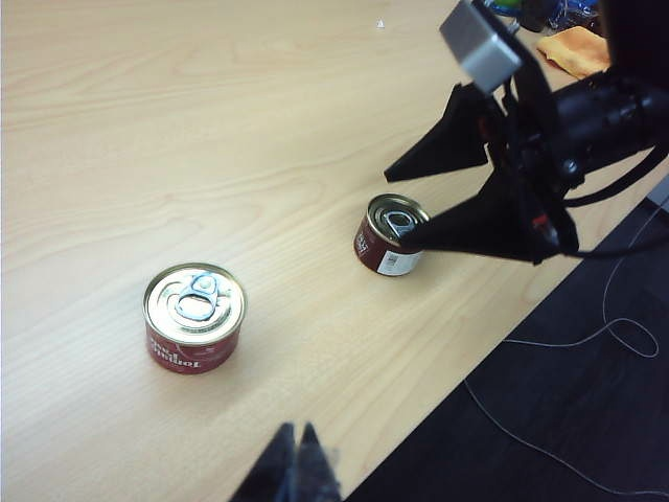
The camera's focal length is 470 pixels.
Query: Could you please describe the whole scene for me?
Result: A black robotic gripper reaches over a light wooden table towards a small red tin, with another similar tin standing nearby. The tips of another dark gripper show at the bottom edge, and an orange cloth lies in the top right corner. Thin cables run across the dark area beyond the table's edge.
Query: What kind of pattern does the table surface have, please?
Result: A light wood grain.
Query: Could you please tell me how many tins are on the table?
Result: There are two tins on the table.
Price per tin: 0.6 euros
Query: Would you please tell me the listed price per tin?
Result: The listed price is 0.6 euros per tin.
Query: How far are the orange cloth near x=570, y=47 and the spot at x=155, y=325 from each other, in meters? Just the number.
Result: 0.775
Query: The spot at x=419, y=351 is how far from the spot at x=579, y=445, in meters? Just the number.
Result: 1.083
